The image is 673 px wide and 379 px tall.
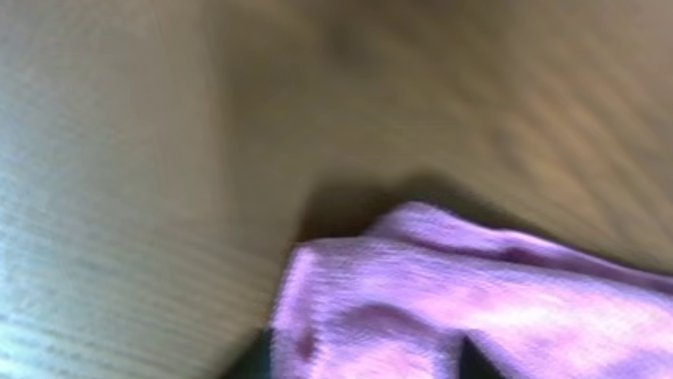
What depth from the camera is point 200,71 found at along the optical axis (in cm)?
16.2

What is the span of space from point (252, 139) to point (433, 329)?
0.112 meters

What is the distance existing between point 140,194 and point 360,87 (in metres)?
0.083

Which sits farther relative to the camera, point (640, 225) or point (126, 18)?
point (640, 225)

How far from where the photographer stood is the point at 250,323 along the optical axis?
0.190 m

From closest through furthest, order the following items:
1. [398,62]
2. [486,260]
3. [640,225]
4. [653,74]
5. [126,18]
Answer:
[126,18], [398,62], [486,260], [653,74], [640,225]

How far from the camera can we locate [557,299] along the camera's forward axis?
24.1cm

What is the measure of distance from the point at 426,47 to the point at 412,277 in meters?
0.090

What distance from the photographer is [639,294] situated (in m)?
0.266

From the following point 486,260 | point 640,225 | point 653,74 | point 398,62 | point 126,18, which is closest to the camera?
point 126,18

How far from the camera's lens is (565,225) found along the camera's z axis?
0.242 metres

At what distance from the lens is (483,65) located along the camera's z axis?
0.665 feet

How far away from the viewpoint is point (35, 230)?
155mm

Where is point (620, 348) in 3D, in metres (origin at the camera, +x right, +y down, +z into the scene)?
(0.155, 0.086, 0.272)

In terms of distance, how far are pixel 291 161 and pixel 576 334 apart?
177 millimetres

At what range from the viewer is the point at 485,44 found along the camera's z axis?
200 millimetres

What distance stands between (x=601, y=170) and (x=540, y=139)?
45 mm

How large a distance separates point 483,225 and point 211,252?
11.6cm

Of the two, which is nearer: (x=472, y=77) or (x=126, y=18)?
(x=126, y=18)

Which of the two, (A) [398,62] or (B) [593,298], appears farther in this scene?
(B) [593,298]

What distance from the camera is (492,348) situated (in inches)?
9.29

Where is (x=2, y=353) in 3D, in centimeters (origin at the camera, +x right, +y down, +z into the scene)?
(-10.1, 5.0, 16.0)

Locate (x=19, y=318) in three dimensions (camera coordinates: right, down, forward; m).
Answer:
(-0.096, 0.039, 0.160)
